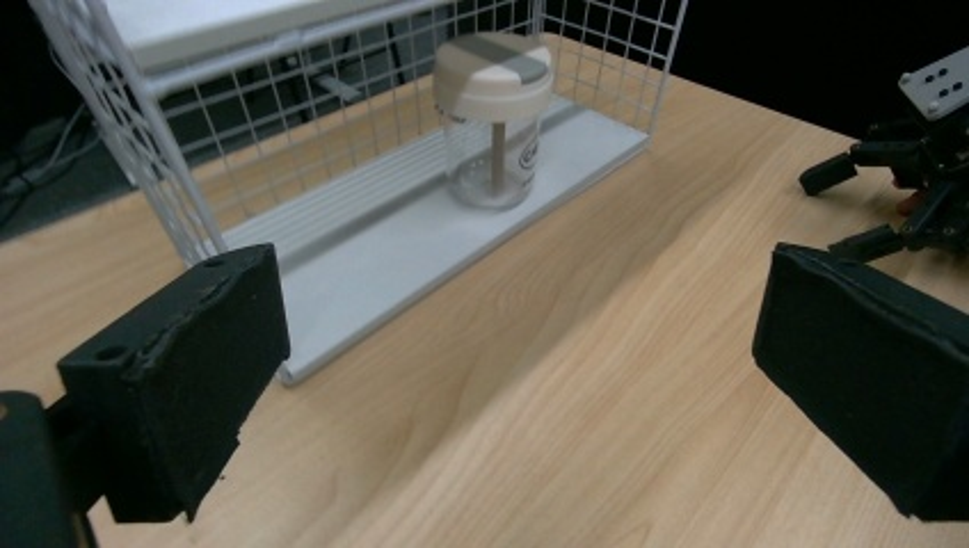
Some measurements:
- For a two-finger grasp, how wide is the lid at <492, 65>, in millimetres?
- 77mm
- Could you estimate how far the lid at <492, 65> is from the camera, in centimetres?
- 31.5cm
